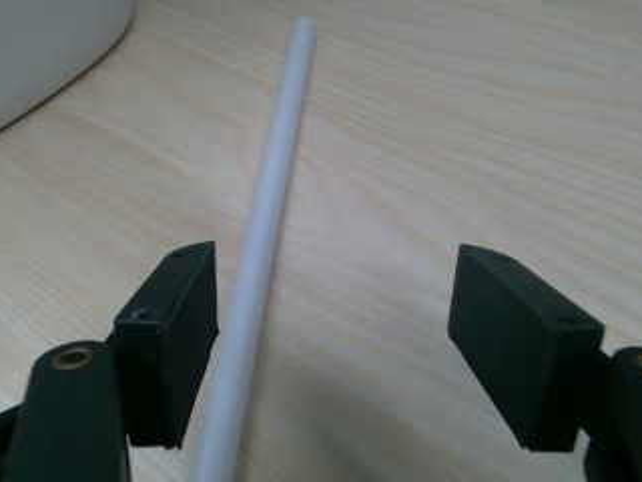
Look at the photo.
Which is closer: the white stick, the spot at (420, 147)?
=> white stick
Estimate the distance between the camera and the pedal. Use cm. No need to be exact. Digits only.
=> not visible
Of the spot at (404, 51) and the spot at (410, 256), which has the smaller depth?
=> spot at (410, 256)
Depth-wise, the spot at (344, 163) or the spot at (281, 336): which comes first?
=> spot at (281, 336)
